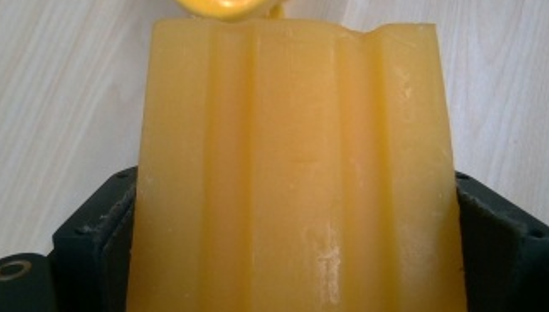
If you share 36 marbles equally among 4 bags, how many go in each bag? Each bag gets 9 marbles.
The block seen at (293, 189) or the point at (501, 102), farther from camera? The point at (501, 102)
From the viewpoint of this shot, is the point at (300, 263) under 5 cm away? Reply YES or NO. NO
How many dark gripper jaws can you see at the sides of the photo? two
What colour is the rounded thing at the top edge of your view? yellow
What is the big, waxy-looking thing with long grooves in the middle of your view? a grooved, translucent block
What is the true 3D distance from the point at (516, 199) to the block seen at (293, 189)? ~15.6 cm
